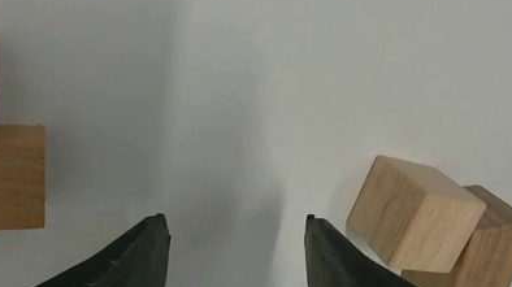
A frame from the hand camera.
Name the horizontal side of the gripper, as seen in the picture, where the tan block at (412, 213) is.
right
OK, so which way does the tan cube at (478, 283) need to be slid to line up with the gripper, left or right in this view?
left
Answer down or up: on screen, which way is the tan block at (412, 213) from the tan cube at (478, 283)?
up
